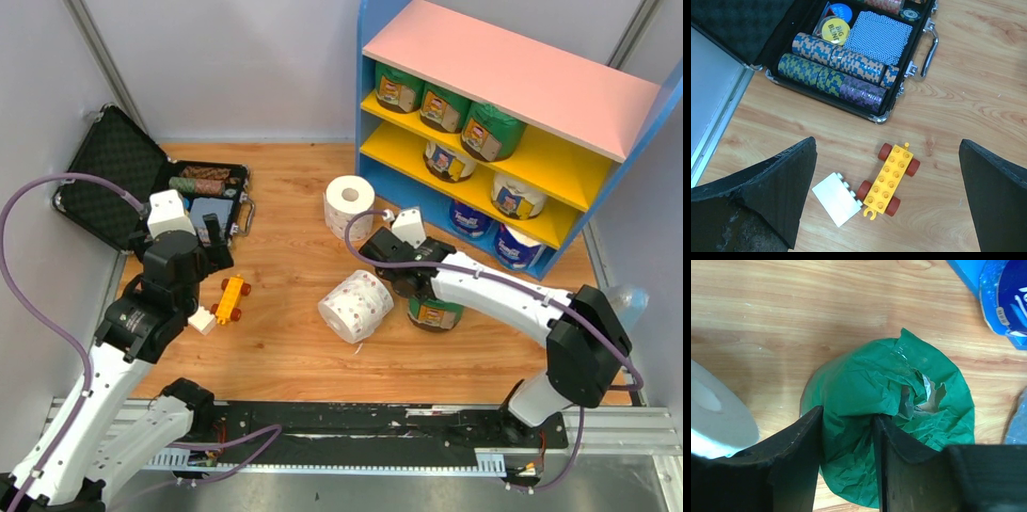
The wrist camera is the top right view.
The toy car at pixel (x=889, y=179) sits 22.3cm from the gripper's fingertips.
